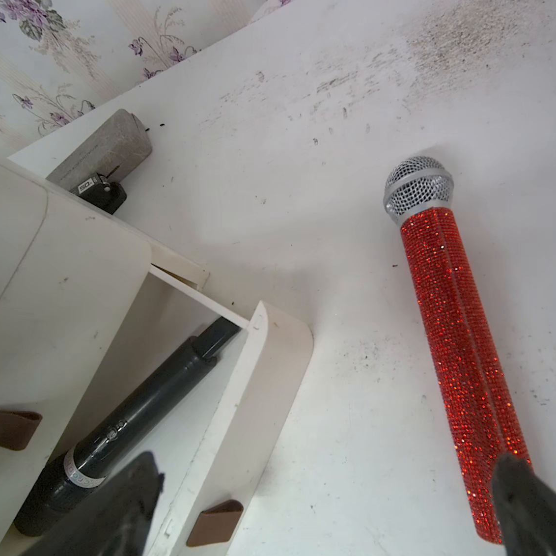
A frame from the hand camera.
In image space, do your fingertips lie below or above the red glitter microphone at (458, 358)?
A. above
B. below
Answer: B
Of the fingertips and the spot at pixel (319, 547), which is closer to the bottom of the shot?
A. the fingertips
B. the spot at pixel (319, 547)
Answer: B
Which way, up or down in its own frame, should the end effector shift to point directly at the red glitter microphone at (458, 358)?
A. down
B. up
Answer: A
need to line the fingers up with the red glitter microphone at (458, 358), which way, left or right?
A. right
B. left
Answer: A
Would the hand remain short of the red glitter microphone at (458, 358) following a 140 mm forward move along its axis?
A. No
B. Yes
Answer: A
